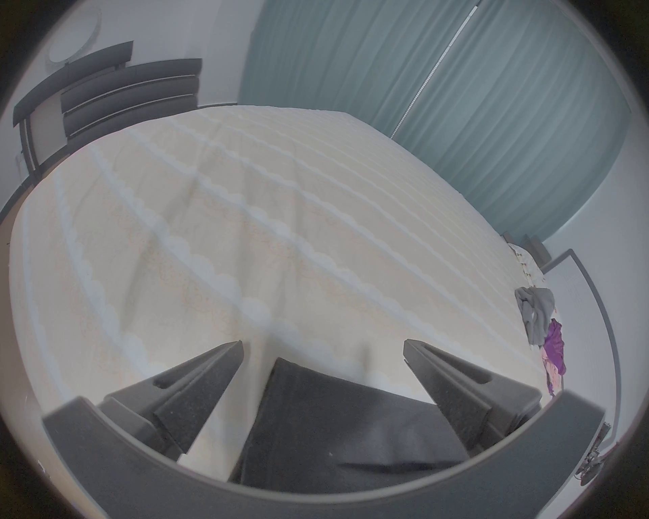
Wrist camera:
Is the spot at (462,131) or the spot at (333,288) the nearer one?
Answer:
the spot at (333,288)
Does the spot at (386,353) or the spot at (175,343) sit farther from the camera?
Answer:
the spot at (386,353)
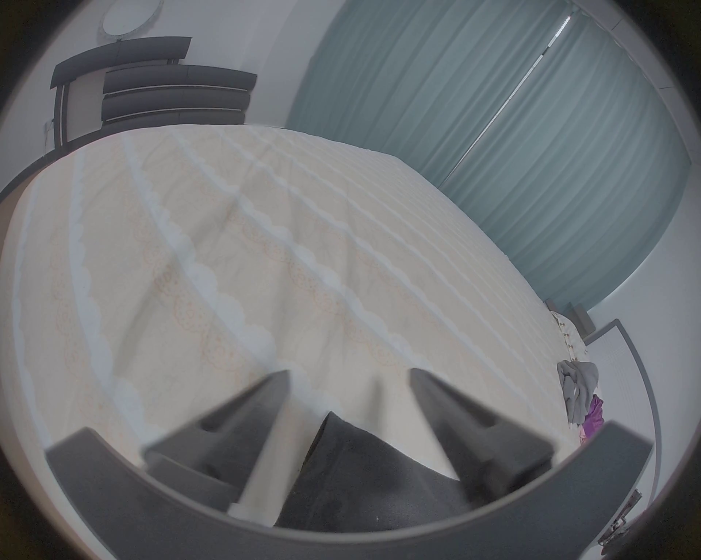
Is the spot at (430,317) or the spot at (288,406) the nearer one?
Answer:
the spot at (288,406)
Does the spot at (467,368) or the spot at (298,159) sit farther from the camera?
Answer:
the spot at (298,159)
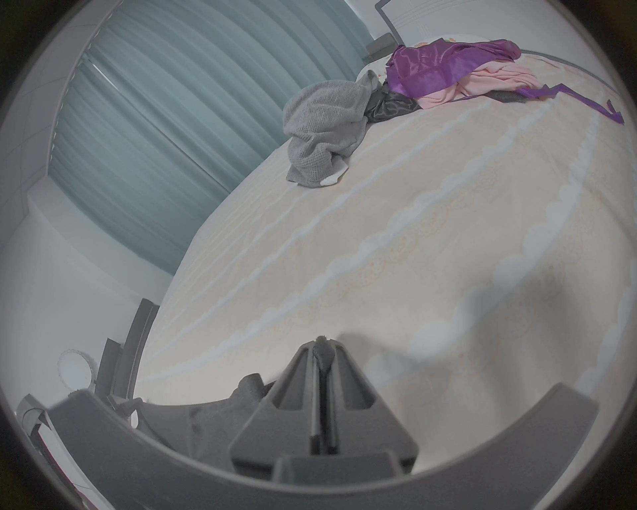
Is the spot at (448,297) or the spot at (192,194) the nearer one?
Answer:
the spot at (448,297)
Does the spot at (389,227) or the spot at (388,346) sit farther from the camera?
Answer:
the spot at (389,227)
